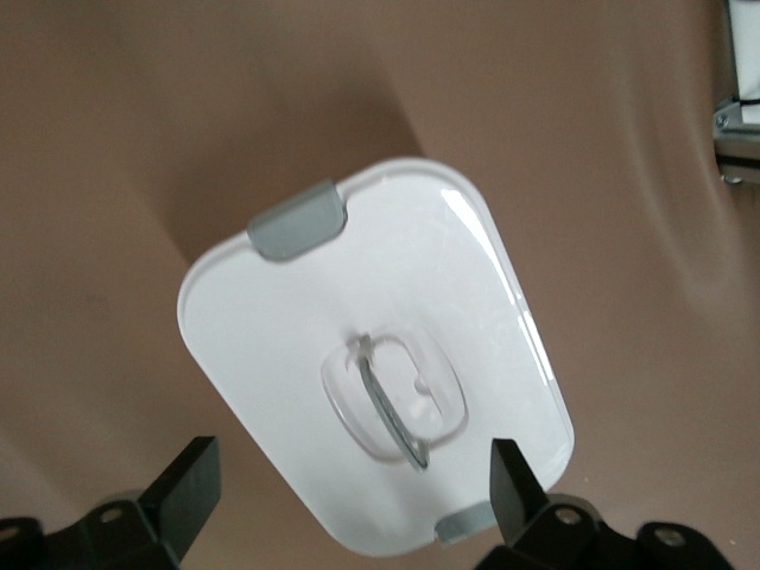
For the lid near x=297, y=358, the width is 0.236 metres.
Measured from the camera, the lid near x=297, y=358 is 0.343 metres away.
